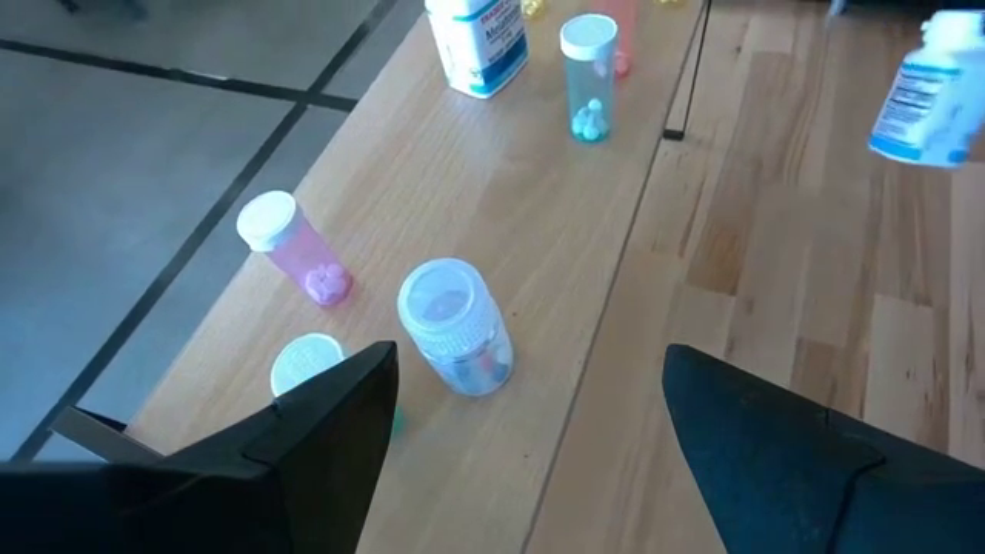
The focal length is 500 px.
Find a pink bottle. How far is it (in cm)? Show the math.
Pixel: (279, 233)
Opposite edges: (277, 264), (318, 234)
Size in the image = √((318 − 277)² + (264 − 234)²) = 51 px
Real size ≈ 2.2 cm
Depth = focal length × real size ÷ size in the image = 500 × 2.2 ÷ 51 = 21.6 cm
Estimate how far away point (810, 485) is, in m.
0.066
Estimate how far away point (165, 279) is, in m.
1.661
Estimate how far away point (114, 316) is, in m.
1.624
